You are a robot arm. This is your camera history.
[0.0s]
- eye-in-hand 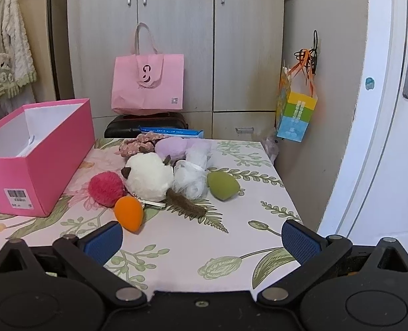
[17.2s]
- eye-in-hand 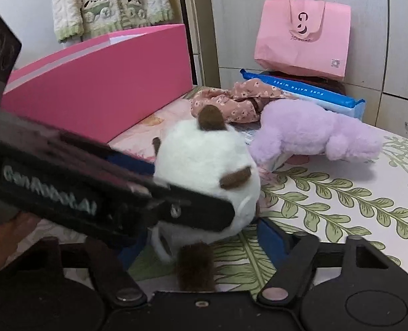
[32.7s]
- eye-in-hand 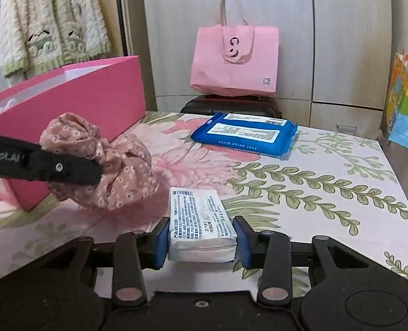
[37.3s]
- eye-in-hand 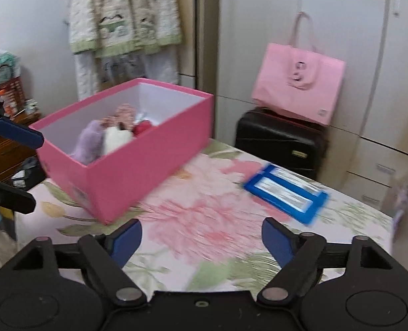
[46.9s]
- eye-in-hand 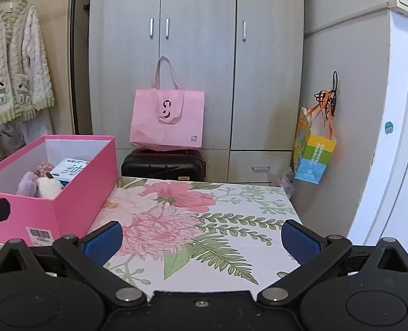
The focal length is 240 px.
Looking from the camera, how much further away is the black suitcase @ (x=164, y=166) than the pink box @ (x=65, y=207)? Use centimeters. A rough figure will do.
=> Approx. 71 cm.
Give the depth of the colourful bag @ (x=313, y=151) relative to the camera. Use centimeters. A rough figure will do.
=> Approx. 81 cm.
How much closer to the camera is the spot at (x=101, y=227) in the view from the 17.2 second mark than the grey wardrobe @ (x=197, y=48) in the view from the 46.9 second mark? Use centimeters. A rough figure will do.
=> 97 cm.
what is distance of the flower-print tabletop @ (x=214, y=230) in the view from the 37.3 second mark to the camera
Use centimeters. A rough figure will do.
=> Approx. 34 cm.
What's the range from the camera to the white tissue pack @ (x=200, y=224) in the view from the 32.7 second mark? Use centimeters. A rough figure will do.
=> Approx. 13 cm.
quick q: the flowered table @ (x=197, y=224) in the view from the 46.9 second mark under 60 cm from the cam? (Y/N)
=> Y.
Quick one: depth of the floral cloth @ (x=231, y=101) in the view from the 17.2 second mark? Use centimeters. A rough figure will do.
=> Approx. 21 cm.
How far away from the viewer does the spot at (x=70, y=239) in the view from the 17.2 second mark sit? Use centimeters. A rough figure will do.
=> Approx. 17 cm.
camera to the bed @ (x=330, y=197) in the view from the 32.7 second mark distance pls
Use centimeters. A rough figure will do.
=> Approx. 22 cm.
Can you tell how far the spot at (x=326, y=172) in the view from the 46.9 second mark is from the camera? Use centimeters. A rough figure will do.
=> Approx. 89 cm.
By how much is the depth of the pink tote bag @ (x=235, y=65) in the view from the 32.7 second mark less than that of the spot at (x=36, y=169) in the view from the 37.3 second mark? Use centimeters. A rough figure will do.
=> 18 cm.
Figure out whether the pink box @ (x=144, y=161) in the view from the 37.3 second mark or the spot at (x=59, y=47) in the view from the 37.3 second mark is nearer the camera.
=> The pink box @ (x=144, y=161) in the view from the 37.3 second mark.
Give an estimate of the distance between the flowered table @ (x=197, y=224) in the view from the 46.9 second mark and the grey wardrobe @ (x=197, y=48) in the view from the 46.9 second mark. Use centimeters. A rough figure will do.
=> Approx. 88 cm.
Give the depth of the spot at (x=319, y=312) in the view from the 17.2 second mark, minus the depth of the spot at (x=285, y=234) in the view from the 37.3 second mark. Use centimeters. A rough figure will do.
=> -6 cm.
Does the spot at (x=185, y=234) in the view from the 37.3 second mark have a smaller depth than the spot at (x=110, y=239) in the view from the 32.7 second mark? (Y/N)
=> N.
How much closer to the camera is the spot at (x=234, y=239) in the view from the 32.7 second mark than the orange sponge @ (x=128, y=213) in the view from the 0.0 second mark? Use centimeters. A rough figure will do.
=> 20 cm.
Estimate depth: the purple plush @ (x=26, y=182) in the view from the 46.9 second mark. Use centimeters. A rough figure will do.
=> Approx. 34 cm.
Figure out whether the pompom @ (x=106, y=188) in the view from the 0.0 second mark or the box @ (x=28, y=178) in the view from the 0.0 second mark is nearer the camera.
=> The box.
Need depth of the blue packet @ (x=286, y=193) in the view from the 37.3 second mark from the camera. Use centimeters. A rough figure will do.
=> Approx. 38 cm.
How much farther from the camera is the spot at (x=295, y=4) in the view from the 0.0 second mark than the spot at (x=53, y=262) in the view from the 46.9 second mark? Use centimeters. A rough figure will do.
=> 86 cm.
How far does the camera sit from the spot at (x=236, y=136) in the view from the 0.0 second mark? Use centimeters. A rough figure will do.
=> Approx. 131 cm.
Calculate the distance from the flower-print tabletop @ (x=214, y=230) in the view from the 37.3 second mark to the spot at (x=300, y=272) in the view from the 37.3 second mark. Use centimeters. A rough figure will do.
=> Approx. 28 cm.
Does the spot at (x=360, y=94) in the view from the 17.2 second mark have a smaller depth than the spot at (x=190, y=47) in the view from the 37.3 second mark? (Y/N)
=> Y.
